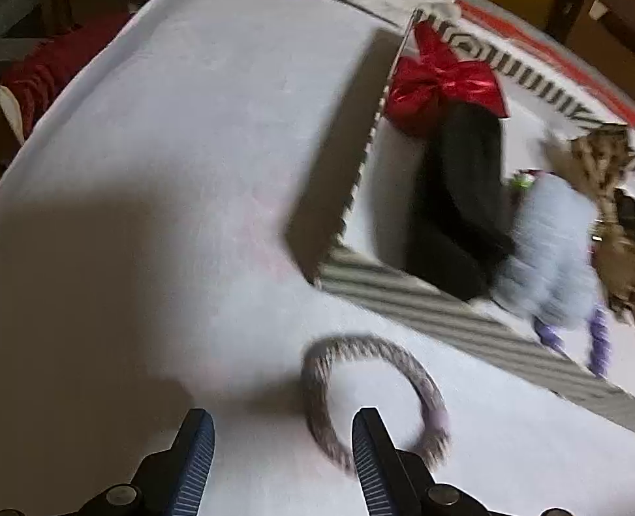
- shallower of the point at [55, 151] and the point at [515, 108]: point at [55, 151]
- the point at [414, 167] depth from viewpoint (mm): 211
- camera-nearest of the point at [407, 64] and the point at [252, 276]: point at [252, 276]
